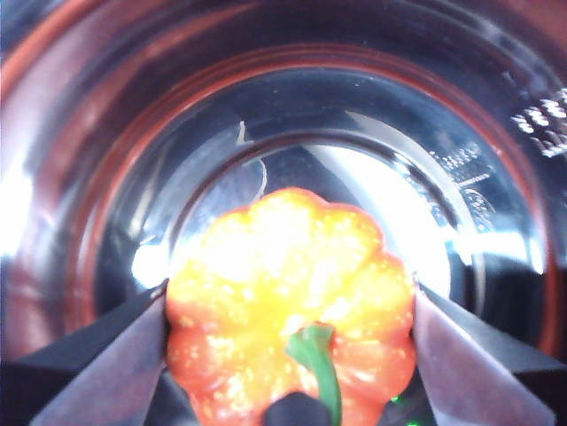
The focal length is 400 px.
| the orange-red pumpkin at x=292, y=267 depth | 11.2 cm |
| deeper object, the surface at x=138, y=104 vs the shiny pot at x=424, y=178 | The shiny pot at x=424, y=178 |
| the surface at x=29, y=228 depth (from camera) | 12.4 cm |
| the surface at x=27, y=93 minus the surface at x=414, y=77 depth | -4.2 cm |
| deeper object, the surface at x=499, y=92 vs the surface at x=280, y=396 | The surface at x=499, y=92 |
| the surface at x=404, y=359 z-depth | 11.5 cm |
